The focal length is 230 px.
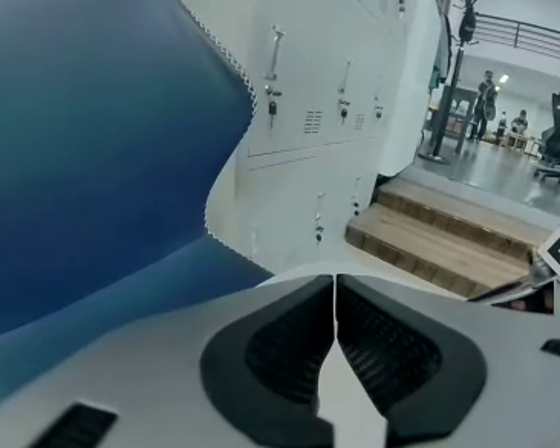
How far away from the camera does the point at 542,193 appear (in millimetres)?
1180

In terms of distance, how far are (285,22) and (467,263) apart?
117.9 cm

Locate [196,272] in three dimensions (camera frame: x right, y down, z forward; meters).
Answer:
(-0.119, 0.072, 0.343)

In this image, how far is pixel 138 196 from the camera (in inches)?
10.37

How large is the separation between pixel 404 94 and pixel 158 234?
46.51 inches

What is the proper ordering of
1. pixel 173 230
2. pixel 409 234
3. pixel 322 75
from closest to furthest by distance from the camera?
pixel 173 230 < pixel 322 75 < pixel 409 234

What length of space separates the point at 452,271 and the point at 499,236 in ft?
1.314

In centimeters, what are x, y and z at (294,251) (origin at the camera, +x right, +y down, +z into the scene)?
(4.9, 9.6, 82.1)

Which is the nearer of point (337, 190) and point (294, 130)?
point (294, 130)

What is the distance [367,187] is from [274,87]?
84.4cm

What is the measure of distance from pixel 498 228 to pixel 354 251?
0.808 m

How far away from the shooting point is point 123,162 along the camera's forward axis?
23.5cm

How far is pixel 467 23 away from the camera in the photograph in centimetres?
95.2

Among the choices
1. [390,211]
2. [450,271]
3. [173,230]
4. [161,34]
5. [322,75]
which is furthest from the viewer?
[390,211]

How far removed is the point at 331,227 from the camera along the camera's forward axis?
97.3 cm

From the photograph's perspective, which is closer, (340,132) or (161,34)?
(161,34)

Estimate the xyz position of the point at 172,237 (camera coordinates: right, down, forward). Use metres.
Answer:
(-0.153, 0.023, 0.334)

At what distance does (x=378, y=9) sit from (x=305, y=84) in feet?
1.497

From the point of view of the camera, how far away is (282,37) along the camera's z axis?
0.375 metres

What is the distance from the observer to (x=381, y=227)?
110.5 cm

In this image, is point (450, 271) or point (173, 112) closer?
point (173, 112)

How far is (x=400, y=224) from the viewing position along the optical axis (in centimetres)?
112.8

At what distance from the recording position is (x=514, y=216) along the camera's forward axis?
1035mm
